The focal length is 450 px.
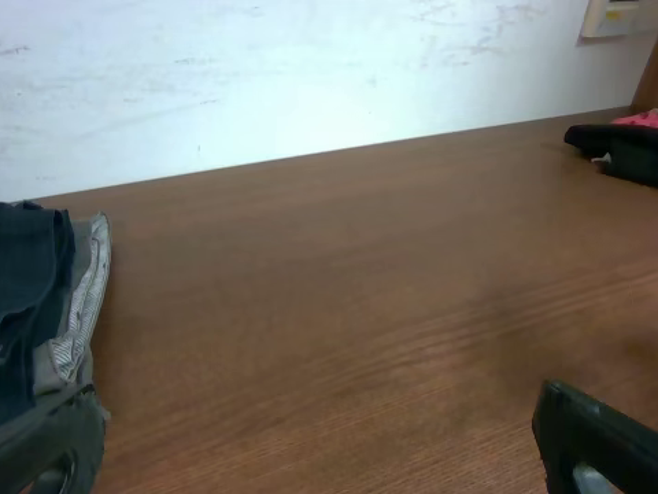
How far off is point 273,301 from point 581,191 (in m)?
0.445

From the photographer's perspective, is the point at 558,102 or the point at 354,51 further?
the point at 558,102

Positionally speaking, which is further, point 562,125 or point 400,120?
point 562,125

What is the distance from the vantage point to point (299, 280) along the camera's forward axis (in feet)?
1.374

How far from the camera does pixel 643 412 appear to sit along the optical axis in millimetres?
302

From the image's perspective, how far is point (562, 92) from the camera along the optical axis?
0.838 meters

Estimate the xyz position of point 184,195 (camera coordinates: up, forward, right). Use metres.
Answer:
(0.065, 0.559, -0.183)

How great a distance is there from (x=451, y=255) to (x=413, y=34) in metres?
0.377

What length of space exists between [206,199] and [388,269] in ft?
0.834

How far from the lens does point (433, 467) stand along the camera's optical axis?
10.50 inches

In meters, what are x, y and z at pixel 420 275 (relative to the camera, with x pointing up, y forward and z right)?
(-0.027, 0.428, 0.087)

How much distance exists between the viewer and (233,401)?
30.4 centimetres

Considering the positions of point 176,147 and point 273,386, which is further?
point 176,147

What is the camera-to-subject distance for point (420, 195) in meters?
0.569

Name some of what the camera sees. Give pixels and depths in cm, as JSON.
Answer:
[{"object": "white wall", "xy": [292, 69], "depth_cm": 60.4}]

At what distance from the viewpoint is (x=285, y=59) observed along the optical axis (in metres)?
0.594

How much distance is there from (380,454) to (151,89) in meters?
0.489

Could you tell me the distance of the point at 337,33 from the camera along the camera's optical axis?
1.986 feet
